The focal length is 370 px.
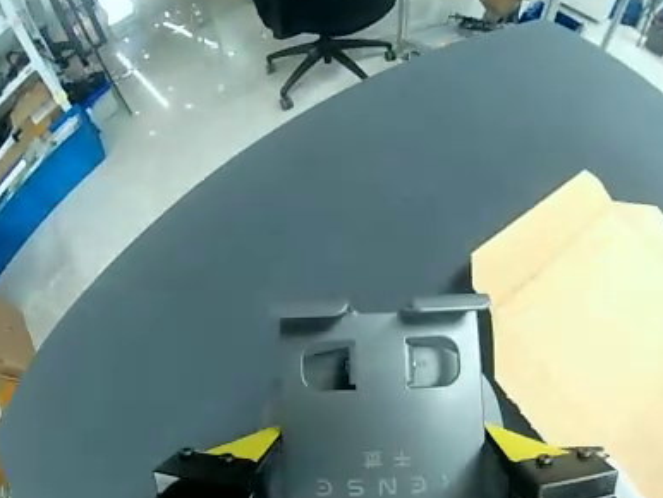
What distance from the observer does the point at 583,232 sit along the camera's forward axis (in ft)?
0.845

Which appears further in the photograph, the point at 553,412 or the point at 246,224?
the point at 246,224

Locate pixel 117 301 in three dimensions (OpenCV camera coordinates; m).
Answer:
(-0.228, 0.046, 0.332)

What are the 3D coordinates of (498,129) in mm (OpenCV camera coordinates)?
(190, -148, 378)

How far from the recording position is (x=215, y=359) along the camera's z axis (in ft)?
0.941

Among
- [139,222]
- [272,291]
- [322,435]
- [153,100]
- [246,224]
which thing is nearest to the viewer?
[322,435]

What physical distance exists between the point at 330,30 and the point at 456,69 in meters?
1.084

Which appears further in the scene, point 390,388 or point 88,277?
point 88,277

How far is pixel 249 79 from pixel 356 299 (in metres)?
1.850

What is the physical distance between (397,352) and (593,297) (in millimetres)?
222

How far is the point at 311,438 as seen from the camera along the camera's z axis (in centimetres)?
9.4

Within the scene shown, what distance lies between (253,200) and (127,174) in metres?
1.559

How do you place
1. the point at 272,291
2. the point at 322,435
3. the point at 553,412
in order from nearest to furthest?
1. the point at 322,435
2. the point at 553,412
3. the point at 272,291

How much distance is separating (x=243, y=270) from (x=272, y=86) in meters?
1.661

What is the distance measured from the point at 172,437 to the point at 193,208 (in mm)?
231

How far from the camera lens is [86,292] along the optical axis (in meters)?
0.344

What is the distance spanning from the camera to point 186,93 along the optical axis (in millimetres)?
1837

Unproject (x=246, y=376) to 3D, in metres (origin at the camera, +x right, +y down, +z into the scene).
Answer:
(-0.072, 0.101, 0.276)

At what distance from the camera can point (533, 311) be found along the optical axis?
22.7cm

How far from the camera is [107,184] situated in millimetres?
1563

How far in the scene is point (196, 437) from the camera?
255mm

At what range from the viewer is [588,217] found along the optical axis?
264 mm

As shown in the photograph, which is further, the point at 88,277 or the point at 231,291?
the point at 88,277
